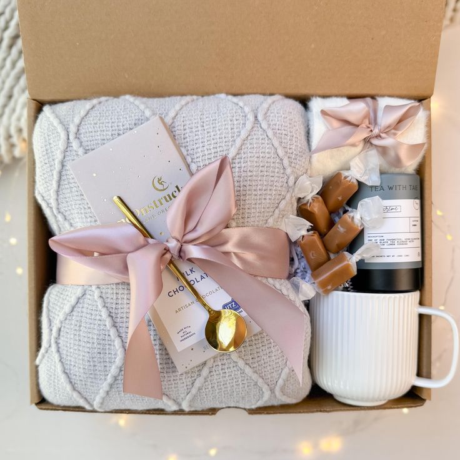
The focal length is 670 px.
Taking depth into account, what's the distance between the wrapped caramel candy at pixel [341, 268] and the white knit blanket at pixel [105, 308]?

about 182mm

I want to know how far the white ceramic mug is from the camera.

about 520mm

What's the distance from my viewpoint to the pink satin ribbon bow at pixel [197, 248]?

about 482mm

